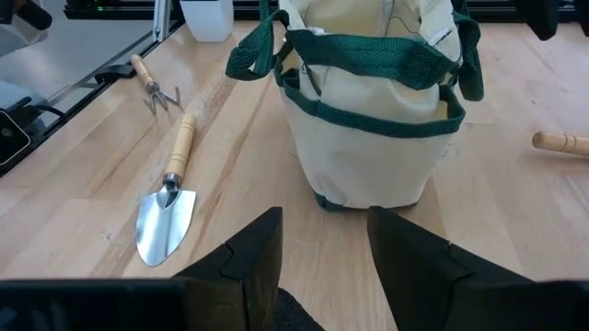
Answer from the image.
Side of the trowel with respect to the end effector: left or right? My answer: left.
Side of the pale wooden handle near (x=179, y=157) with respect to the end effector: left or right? My answer: left.
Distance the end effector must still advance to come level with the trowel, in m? Around 0.131 metres forward.
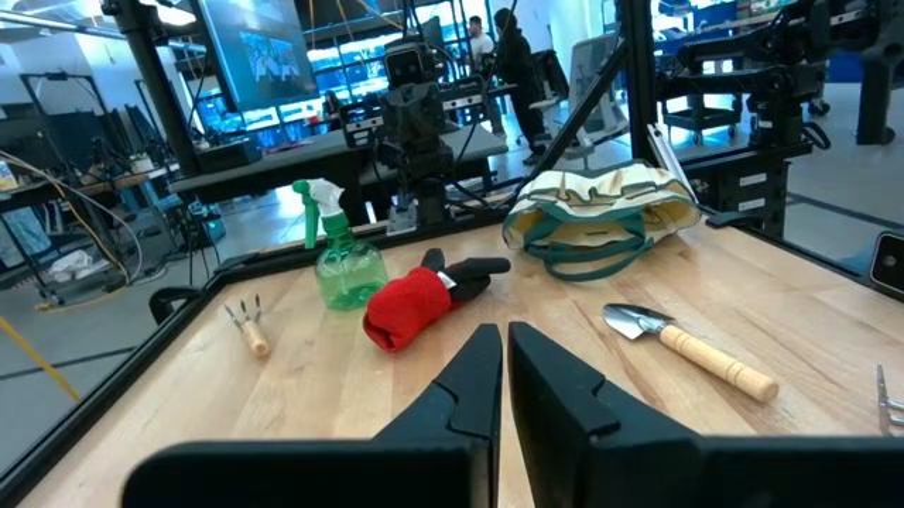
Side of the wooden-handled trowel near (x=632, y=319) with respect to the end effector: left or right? My answer: right.
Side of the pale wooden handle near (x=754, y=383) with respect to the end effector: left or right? My answer: right.
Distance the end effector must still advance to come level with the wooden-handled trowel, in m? Around 0.272 metres forward.
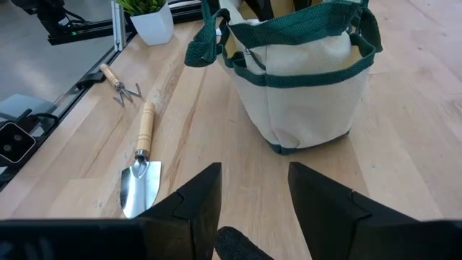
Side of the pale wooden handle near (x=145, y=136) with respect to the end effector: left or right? My answer: left.
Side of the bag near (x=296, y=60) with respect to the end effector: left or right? My answer: right.
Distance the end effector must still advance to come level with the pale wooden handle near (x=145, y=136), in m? Around 0.173 metres forward.
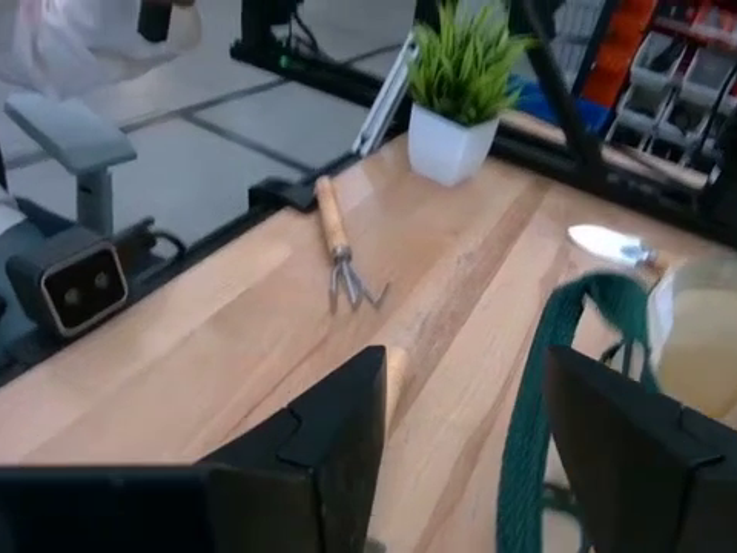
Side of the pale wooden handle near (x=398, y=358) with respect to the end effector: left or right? My answer: left.
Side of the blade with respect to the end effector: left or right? My answer: right.
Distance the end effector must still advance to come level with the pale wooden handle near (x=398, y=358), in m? Around 0.169 metres forward.
